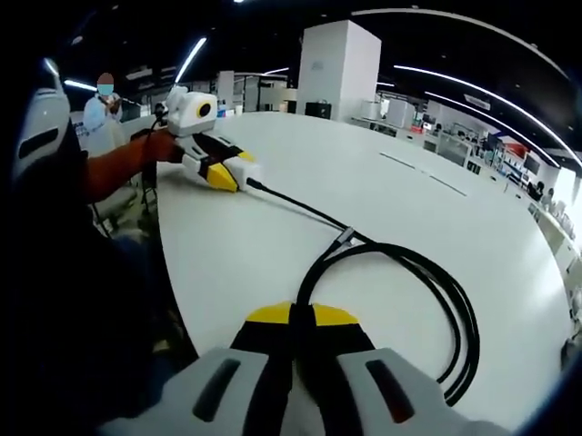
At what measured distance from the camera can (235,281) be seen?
0.467 feet

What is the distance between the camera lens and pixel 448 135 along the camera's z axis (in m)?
1.492

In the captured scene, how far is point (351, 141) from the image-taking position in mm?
666

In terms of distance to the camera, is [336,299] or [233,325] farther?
[336,299]

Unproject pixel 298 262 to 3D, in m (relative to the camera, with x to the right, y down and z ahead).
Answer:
(-0.001, 0.034, 0.165)

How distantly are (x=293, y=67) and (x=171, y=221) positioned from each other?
3998 mm

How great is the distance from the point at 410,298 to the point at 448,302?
0.046 meters

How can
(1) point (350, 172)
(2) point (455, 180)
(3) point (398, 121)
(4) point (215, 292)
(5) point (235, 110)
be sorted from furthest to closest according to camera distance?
1. (3) point (398, 121)
2. (5) point (235, 110)
3. (2) point (455, 180)
4. (1) point (350, 172)
5. (4) point (215, 292)

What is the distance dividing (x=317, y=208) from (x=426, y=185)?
30.7cm

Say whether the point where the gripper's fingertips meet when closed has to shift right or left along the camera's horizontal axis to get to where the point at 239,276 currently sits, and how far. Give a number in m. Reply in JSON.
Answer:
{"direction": "left", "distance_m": 0.060}

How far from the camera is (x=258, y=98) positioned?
19.266ft

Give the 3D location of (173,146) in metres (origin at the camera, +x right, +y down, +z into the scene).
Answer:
(-0.209, -0.127, 0.251)

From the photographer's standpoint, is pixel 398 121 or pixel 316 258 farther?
pixel 398 121

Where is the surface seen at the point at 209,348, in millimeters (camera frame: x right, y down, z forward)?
(-57, 79, 94)

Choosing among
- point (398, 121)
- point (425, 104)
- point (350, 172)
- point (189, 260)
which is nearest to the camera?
point (189, 260)

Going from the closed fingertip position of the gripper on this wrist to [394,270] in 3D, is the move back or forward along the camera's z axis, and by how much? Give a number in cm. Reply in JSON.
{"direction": "forward", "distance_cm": 3.5}

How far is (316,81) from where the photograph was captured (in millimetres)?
2534

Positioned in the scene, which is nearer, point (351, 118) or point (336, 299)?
point (336, 299)

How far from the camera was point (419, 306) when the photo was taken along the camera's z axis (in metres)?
0.124

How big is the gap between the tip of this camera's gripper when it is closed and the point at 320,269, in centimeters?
3.2

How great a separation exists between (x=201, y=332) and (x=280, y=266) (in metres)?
0.085

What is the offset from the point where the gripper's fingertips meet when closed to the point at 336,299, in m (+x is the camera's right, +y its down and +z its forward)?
(0.016, 0.002, 0.009)

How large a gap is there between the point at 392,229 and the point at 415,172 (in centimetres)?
33.7

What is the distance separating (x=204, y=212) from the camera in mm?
217

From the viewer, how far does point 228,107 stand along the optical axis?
1323 millimetres

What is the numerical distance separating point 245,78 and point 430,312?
25.139 feet

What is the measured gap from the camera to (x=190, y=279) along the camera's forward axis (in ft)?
0.447
